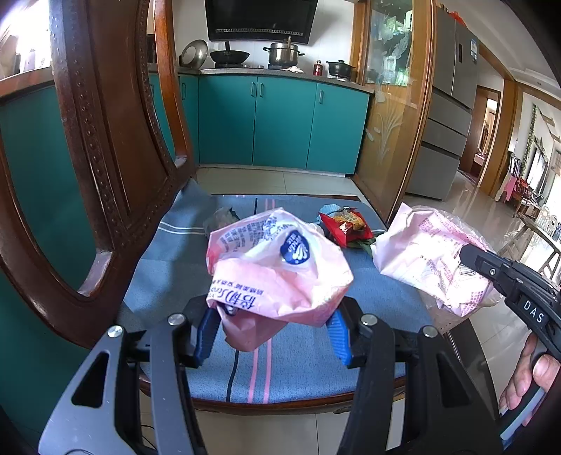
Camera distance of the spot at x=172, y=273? About 28.1 centimetres.
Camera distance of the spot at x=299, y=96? About 130.7 centimetres.
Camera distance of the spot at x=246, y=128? About 144.5 centimetres.
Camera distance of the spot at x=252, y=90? About 127.3 centimetres.
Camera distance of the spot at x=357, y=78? About 148.5 centimetres.
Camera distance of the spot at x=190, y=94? About 111.3 centimetres.
